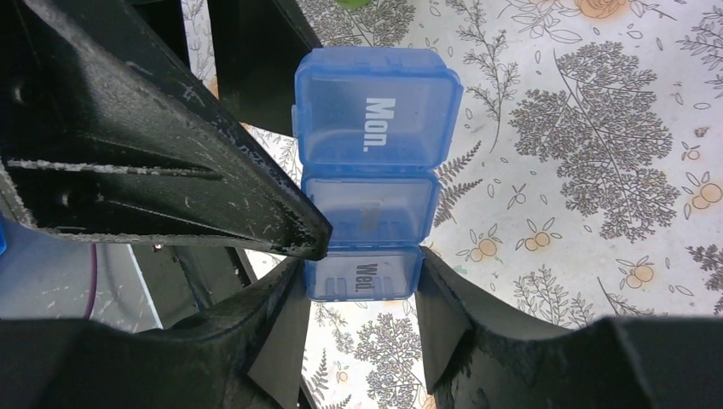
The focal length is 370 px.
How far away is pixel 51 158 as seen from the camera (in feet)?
0.299

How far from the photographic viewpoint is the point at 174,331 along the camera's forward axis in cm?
6.9

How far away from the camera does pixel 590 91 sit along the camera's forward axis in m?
0.244

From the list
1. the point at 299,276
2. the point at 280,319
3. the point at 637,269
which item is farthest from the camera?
the point at 637,269

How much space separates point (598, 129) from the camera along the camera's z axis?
24.1 cm

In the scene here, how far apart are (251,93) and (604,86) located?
0.737 ft

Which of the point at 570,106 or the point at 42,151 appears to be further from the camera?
the point at 570,106

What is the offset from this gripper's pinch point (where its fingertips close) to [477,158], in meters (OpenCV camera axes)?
(0.084, -0.055, 0.122)

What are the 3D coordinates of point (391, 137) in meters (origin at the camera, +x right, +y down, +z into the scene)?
(0.007, -0.018, 0.093)

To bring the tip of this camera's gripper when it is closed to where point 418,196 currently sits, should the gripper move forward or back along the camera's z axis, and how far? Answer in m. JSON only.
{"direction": "back", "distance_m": 0.043}

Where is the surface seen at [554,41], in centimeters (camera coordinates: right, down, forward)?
(13.1, -11.6, 25.3)

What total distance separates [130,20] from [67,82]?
0.92 inches

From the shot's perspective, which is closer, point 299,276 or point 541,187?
point 299,276

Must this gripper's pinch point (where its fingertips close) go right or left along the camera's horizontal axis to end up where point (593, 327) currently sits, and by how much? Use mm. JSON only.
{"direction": "right", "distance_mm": 24}

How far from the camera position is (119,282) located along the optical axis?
0.428m

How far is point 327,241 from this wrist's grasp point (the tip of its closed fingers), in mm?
47

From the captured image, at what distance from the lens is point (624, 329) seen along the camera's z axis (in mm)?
33

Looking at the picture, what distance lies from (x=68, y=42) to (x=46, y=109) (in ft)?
0.094

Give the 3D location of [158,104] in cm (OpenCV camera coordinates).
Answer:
(-4.7, -2.4, 8.4)

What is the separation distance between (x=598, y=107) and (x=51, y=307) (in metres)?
0.637

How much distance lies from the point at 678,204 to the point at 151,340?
283 mm

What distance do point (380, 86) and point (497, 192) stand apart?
0.205m

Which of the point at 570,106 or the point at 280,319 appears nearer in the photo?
the point at 280,319

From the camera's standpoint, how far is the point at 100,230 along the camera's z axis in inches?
4.08

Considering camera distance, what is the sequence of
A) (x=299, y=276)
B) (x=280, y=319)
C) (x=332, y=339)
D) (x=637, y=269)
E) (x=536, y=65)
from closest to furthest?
(x=280, y=319)
(x=299, y=276)
(x=637, y=269)
(x=536, y=65)
(x=332, y=339)

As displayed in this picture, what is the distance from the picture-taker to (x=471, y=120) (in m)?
0.274

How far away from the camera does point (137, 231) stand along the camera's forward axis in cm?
10.5
